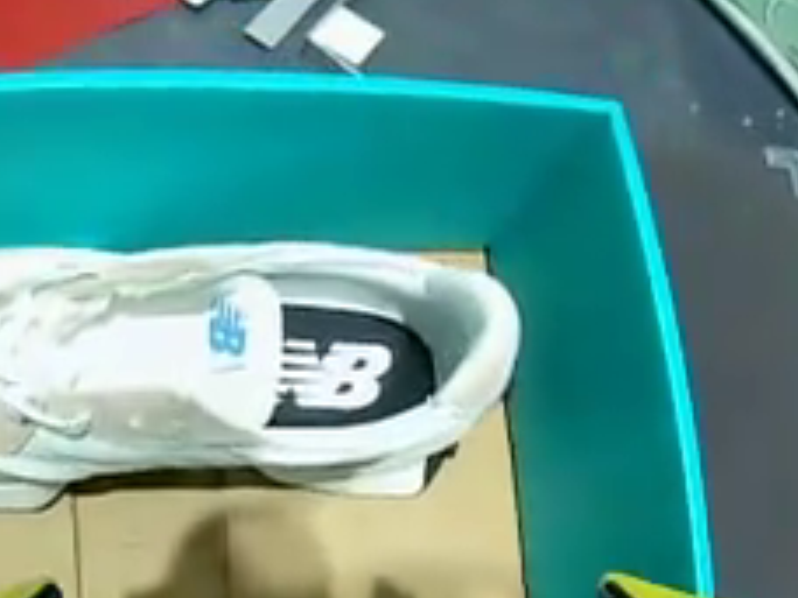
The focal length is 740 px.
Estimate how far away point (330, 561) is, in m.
0.32
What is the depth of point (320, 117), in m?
0.25
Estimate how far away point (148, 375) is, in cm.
23.0
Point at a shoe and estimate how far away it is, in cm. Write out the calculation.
Position in the image: (159, 365)
Opposite edges: (157, 248), (161, 468)
Apparent span = √((161 - 157)² + (468 - 248)²) = 220 px
Real span ≈ 7.6 cm
Distance from the camera = focal length · real span / apparent span = 740 · 7.6 / 220 = 25.6 cm
